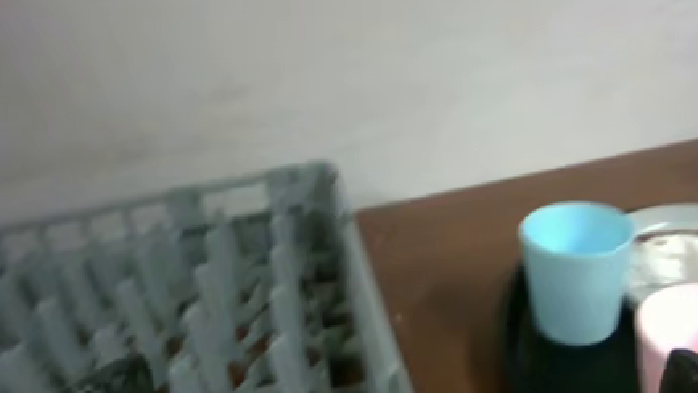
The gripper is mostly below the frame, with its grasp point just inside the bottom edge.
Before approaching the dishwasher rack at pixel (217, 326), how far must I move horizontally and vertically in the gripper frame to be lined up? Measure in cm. left 14.3; down 18.5
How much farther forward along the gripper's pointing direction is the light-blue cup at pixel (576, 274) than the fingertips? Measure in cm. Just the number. 21.1
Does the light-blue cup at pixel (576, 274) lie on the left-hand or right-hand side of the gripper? right
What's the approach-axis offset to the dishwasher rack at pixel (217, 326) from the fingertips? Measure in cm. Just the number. 23.4
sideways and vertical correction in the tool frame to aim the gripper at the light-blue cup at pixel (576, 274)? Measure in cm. right 10.7; down 12.2
